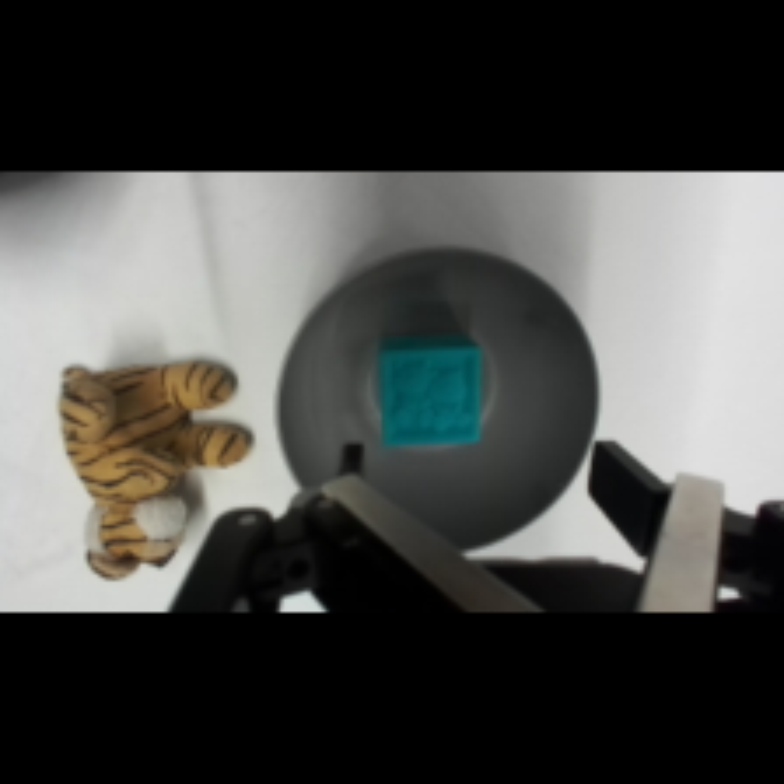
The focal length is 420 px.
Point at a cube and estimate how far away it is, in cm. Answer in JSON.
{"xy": [432, 393], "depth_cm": 23.0}
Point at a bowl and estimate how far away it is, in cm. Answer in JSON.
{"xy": [544, 376], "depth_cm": 25.6}
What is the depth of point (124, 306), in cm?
26.4
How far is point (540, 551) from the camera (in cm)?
32.5
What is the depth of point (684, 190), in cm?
25.5
